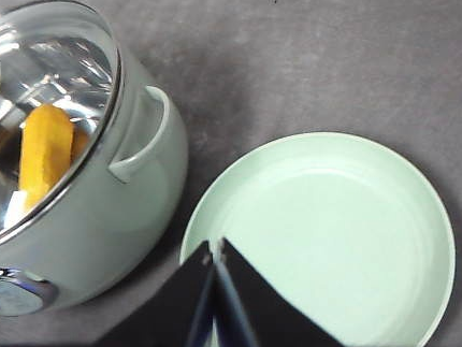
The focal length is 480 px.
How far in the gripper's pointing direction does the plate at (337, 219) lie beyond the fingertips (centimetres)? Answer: 22.0 centimetres
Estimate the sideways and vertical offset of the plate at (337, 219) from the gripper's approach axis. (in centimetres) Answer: right by 9.6 centimetres and down by 10.9 centimetres
